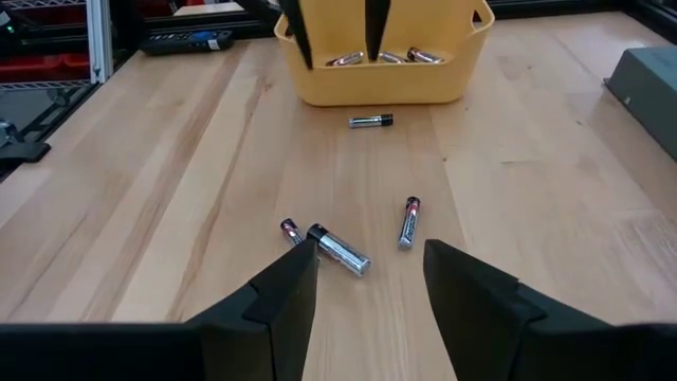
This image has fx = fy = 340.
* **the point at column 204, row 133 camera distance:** 0.351 m
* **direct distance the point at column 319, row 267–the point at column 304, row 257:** 0.147 m
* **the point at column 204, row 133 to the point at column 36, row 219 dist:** 0.158 m
